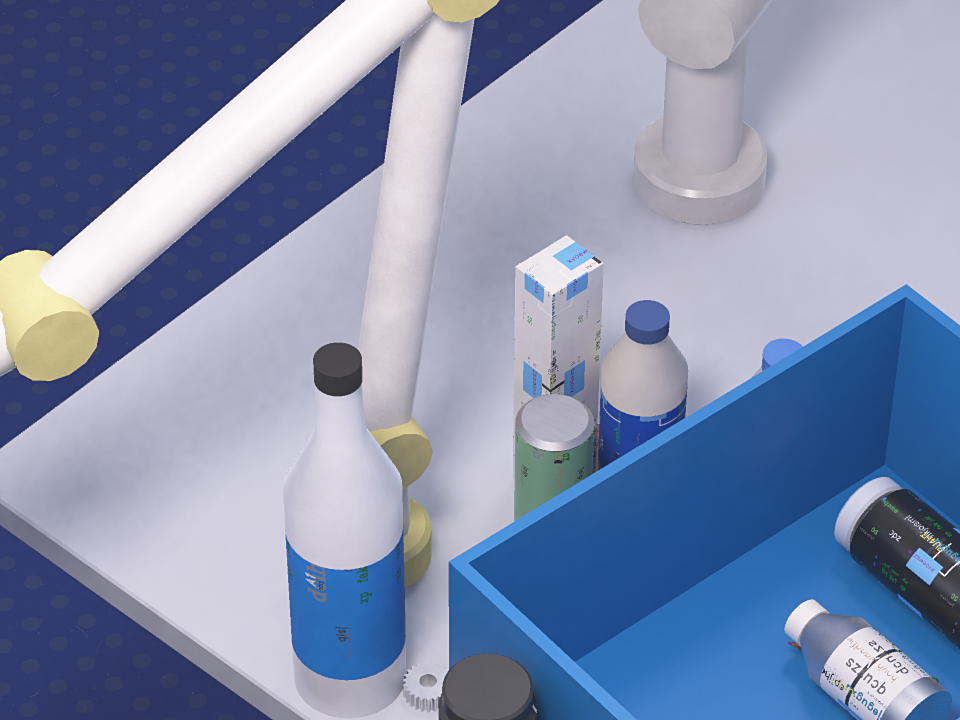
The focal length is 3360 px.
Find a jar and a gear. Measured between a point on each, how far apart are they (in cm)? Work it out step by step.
Jar: pixel (906, 550), depth ≈ 226.6 cm
Gear: pixel (419, 682), depth ≈ 224.3 cm
Gap across the image ≈ 34.0 cm
Depth gap = 226.6 − 224.3 = 2.3 cm
Distance = √(gap across the image² + depth gap²) = √(34.0² + 2.3²) = 34.1 cm
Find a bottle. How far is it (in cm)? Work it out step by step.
Pixel: (345, 552)
Edges: (285, 531), (402, 528)
Size in the image = √((402 − 285)² + (531 − 528)²) = 117 px
Real size ≈ 7.4 cm
Depth = focal length × real size / size in the image = 3360 × 7.4 / 117 = 212.5 cm
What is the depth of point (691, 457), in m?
2.21
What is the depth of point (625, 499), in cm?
219.0
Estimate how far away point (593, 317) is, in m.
2.27
